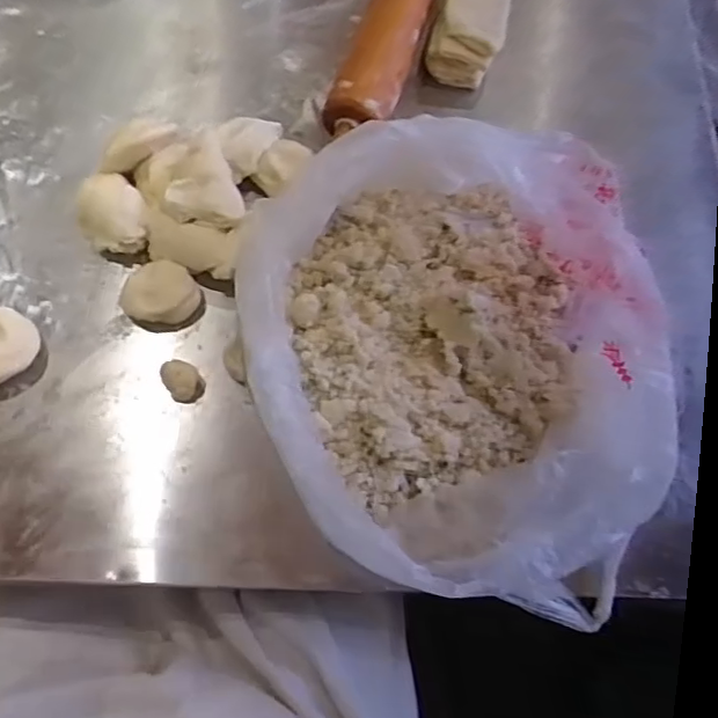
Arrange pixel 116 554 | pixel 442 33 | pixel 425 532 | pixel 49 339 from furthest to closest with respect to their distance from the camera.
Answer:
pixel 442 33
pixel 49 339
pixel 116 554
pixel 425 532

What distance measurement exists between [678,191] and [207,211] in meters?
0.405

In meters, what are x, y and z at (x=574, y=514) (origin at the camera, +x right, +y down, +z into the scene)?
(0.125, 0.090, 0.395)

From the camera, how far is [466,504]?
427mm

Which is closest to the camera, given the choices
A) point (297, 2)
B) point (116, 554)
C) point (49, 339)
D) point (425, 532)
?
point (425, 532)

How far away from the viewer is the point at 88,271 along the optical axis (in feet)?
1.732

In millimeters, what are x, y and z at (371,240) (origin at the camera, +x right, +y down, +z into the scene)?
(9, -91, 522)

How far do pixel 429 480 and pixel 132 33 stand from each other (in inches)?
19.19

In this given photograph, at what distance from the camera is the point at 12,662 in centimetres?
49.4

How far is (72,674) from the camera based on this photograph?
474 mm

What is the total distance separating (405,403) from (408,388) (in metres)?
0.015

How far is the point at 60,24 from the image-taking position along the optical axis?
62.4 centimetres

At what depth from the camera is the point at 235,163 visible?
1.794 ft

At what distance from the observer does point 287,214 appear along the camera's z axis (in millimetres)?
460

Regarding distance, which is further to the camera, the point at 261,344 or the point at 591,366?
the point at 591,366

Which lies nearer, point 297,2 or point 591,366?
point 591,366

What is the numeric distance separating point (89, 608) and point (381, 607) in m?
0.230

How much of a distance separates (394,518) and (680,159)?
0.431 m

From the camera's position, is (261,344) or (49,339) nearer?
(261,344)

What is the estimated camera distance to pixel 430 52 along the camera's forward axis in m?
0.589

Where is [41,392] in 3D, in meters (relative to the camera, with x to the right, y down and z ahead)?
(-0.231, 0.024, 0.495)

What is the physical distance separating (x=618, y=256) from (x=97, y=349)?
1.244 feet

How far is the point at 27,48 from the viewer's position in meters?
0.611
